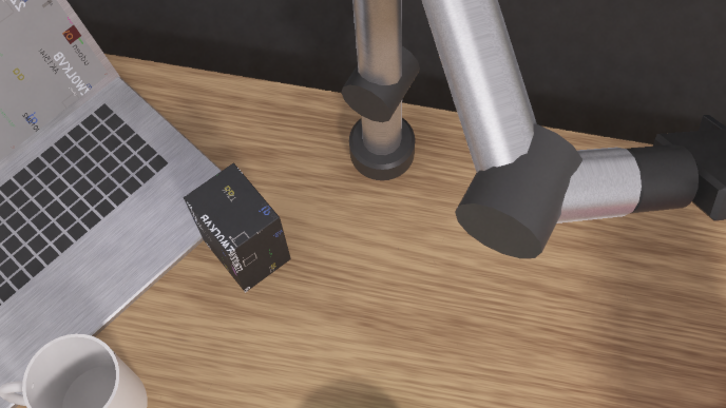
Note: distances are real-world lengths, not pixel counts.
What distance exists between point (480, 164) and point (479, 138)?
16 mm

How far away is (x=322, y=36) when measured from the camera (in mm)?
1159

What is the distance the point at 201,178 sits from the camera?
1.028 metres

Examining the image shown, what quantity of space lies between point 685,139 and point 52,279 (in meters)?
0.669

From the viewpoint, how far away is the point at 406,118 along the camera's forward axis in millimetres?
1067

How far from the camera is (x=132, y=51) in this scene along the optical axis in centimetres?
128.7

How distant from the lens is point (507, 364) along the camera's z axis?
941mm

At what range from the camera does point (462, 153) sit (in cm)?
104.6

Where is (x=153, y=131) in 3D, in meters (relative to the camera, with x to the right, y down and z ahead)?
(-0.236, -0.082, 1.055)

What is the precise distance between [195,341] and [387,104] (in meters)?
0.317

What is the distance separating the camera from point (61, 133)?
41.62 inches

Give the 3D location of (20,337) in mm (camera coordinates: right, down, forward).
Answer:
(-350, 137, 956)

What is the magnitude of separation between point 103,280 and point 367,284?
277 millimetres

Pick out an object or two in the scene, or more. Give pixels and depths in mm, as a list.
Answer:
- box (239, 227): 893 mm
- mug (81, 391): 939 mm
- laptop (33, 173): 1037 mm

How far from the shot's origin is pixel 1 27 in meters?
0.983
